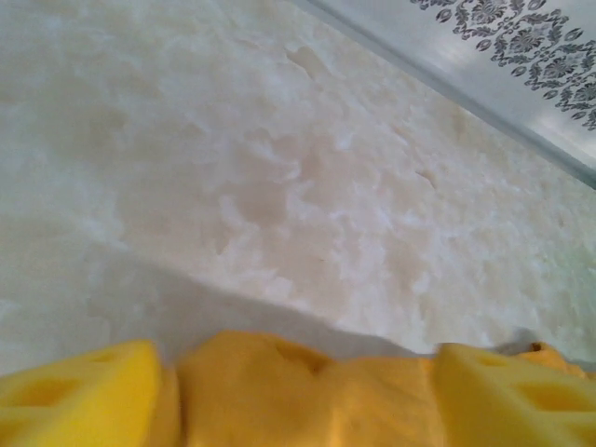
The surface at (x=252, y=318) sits 234 millimeters from the camera.
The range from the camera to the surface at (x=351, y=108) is 328 millimeters.
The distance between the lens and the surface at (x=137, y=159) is 227 millimeters.
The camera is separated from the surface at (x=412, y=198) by 333 millimeters.
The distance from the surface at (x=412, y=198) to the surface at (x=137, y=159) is 232 millimeters.
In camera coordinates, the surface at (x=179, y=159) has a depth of 240 millimeters.
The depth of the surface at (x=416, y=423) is 228 millimeters.
